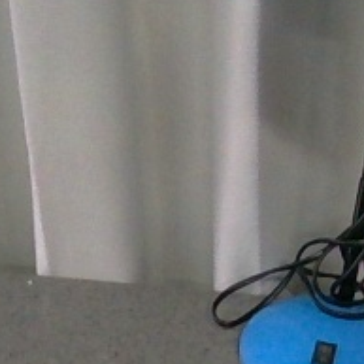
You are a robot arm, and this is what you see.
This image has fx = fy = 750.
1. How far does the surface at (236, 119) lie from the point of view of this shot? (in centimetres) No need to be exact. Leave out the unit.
57
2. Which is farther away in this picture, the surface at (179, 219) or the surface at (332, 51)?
surface at (179, 219)
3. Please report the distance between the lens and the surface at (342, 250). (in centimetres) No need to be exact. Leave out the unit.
57
